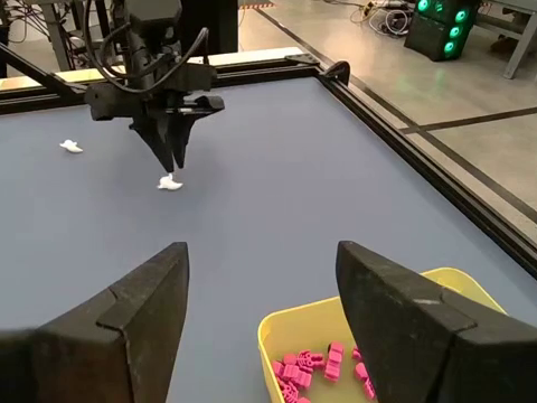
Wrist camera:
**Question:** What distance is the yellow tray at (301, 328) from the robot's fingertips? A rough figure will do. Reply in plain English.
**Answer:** 21 cm from the fingertips.

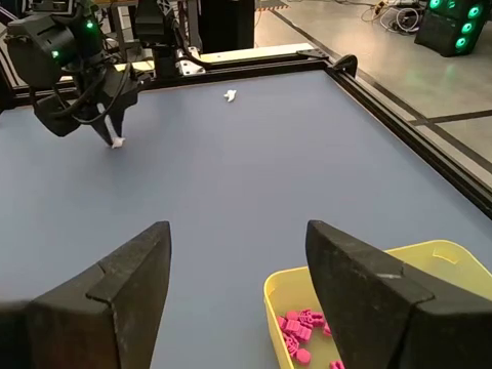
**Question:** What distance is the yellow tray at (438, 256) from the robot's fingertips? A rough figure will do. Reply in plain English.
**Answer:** 29 cm from the fingertips.

